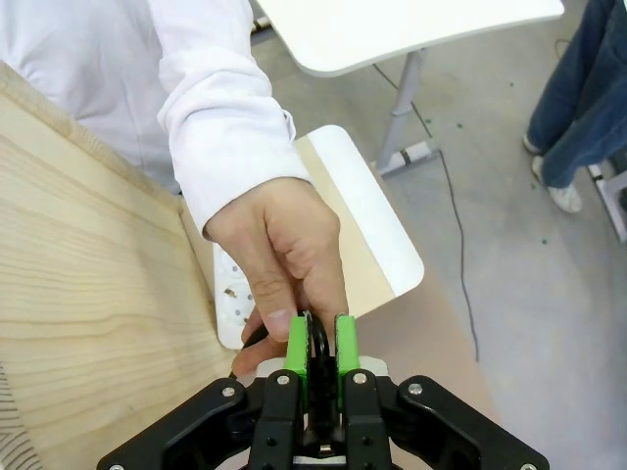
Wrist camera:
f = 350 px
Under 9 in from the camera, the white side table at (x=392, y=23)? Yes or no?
no

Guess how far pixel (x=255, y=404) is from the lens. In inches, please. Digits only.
3.8

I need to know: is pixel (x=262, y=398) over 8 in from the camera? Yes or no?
no

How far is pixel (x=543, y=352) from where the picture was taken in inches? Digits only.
45.8

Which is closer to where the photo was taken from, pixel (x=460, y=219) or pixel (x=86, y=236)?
pixel (x=86, y=236)

